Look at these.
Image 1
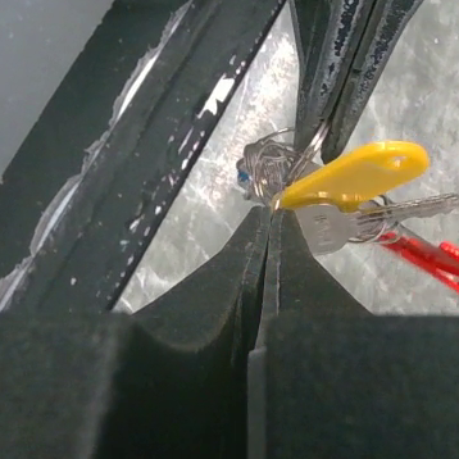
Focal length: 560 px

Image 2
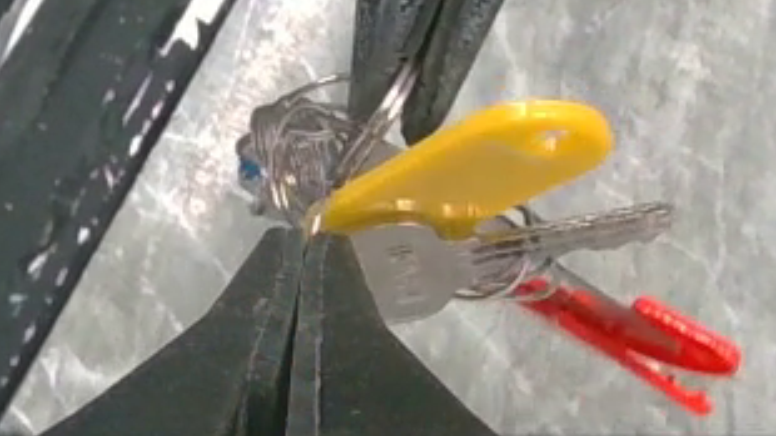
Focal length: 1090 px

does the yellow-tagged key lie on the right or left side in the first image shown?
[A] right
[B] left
[A]
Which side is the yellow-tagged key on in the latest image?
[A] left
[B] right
[B]
